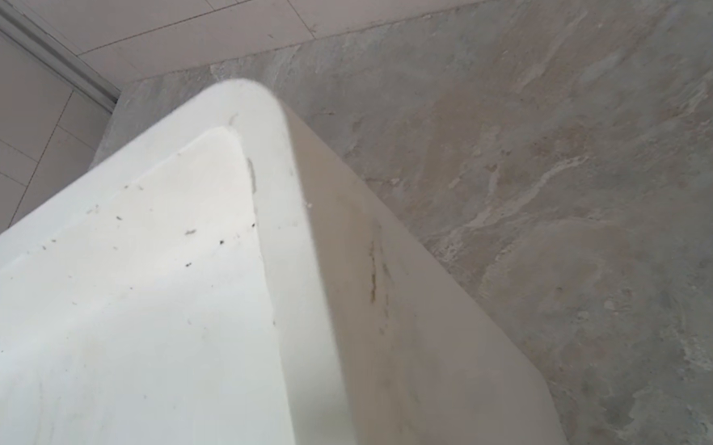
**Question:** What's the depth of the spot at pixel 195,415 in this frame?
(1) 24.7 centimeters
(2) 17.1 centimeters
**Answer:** 2

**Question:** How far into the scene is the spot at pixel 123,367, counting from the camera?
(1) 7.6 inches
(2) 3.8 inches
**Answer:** 1

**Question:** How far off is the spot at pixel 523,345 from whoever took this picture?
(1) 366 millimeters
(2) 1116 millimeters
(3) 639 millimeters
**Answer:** 1

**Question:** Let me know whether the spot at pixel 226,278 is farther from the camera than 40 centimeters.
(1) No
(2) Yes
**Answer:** 1

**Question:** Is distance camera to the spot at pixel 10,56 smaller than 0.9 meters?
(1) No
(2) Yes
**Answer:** 2

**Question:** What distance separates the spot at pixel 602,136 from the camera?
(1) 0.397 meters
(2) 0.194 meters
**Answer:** 1

